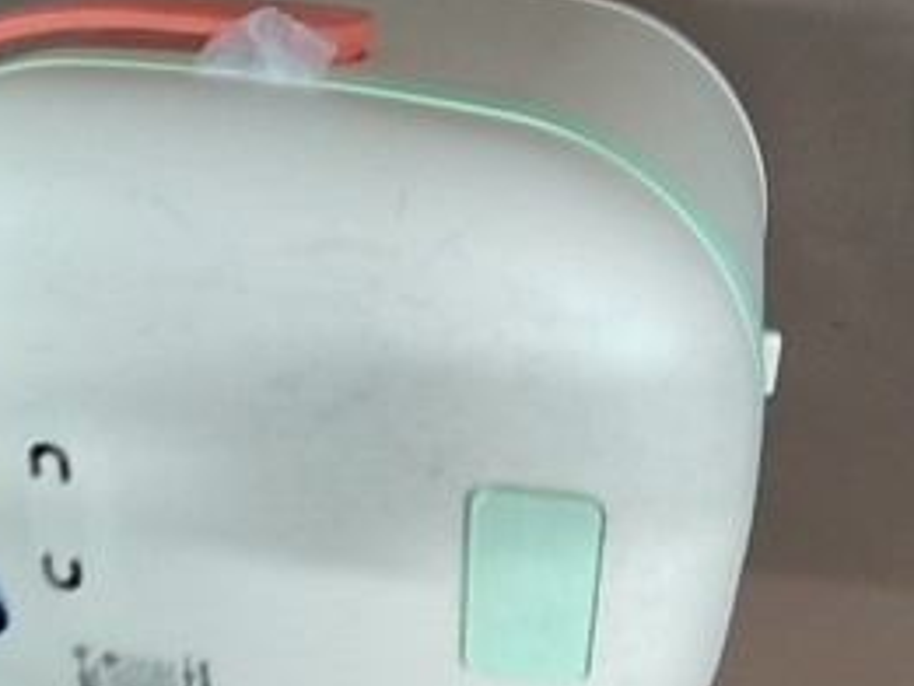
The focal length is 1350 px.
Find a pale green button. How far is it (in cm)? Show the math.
Location: (537, 544)
Edge pixels: (468, 584), (597, 588)
Apparent span = sqrt((597 - 468)^2 + (588 - 584)^2) = 129 px
Actual span ≈ 2.5 cm
Distance = focal length * actual span / apparent span = 1350 * 2.5 / 129 = 26.2 cm
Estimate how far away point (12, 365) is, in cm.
24.6
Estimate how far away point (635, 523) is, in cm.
25.2
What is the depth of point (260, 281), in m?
0.235
